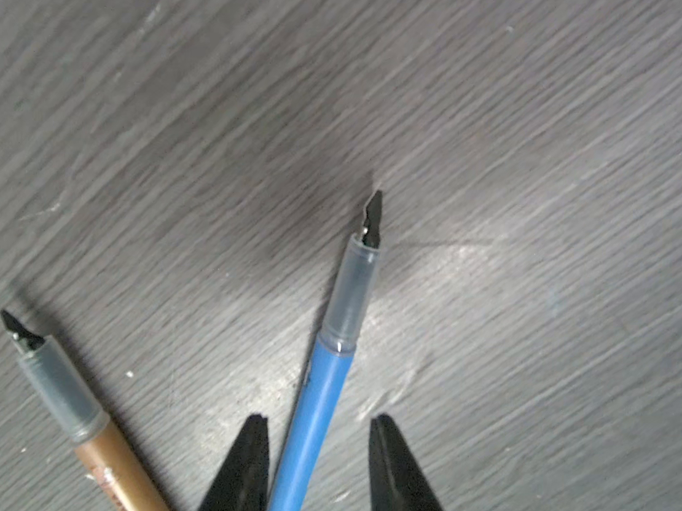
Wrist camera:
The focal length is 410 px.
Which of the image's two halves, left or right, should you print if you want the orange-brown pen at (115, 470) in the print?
left
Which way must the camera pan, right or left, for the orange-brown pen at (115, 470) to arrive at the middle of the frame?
left
